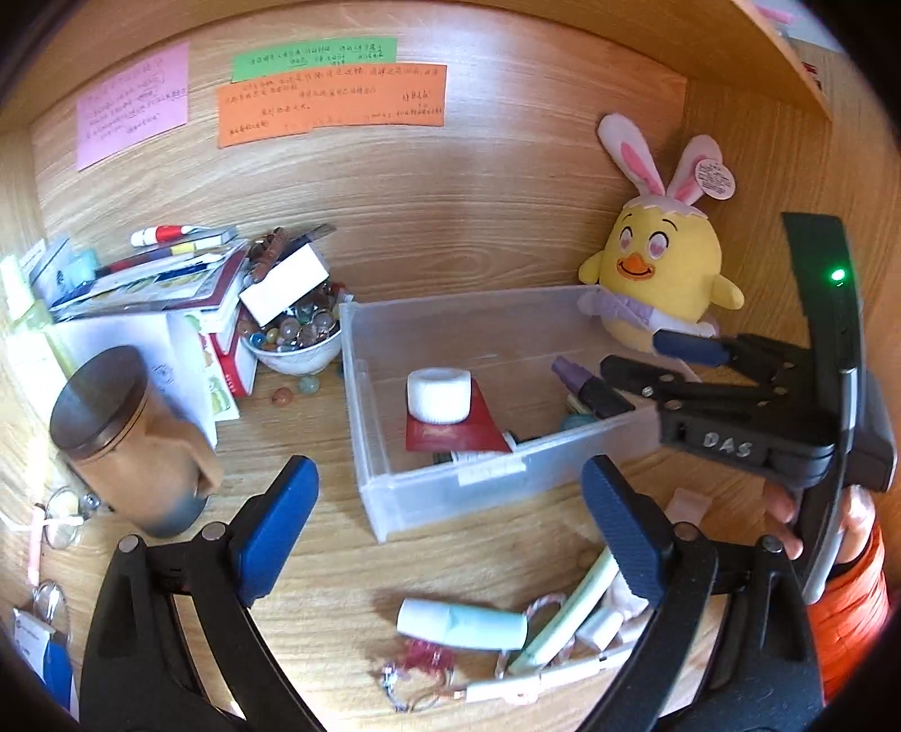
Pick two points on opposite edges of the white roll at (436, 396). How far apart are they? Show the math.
Physical size ≈ 3.8 cm
Edges: (407, 396), (471, 396)
Size in pixels = 471 - 407 = 64 px
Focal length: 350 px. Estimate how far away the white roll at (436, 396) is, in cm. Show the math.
Depth = focal length × physical size / size in pixels = 350 × 3.8 / 64 = 20.8 cm
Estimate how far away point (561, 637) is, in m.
0.140
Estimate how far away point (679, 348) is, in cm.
19.6
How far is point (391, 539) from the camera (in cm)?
20.2
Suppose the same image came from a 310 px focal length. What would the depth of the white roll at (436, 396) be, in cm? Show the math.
Depth = focal length × physical size / size in pixels = 310 × 3.8 / 64 = 18.4 cm
